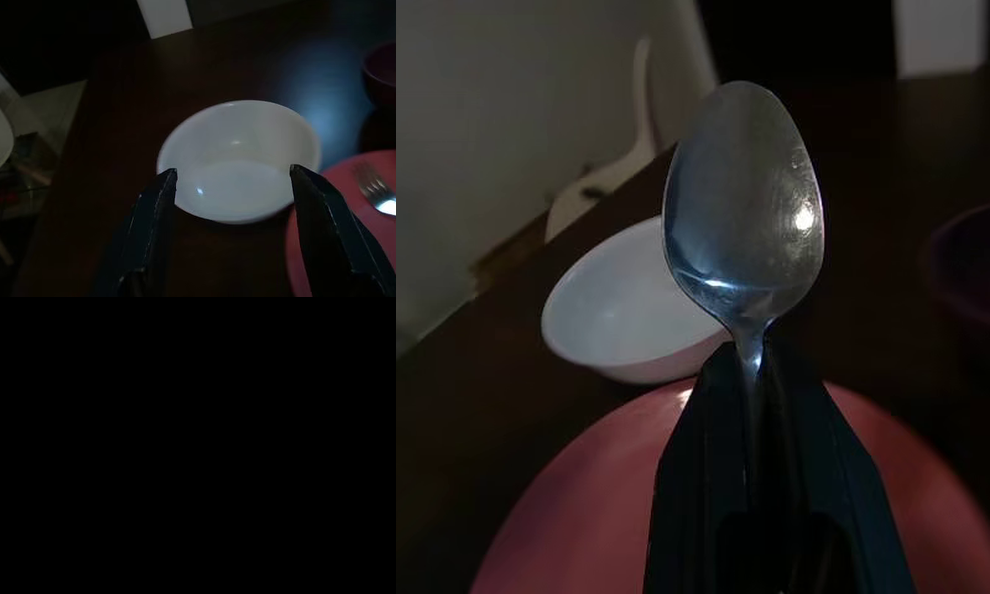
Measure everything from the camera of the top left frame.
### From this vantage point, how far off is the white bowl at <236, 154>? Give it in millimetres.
341mm from the camera.

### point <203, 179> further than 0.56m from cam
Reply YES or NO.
NO.

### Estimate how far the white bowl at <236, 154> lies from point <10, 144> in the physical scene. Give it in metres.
0.809m or so.

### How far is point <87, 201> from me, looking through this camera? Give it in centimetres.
The depth is 34.8cm.

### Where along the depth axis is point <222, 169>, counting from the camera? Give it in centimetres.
The camera is 33.3cm from point <222, 169>.

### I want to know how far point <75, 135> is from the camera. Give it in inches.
17.7in from the camera.

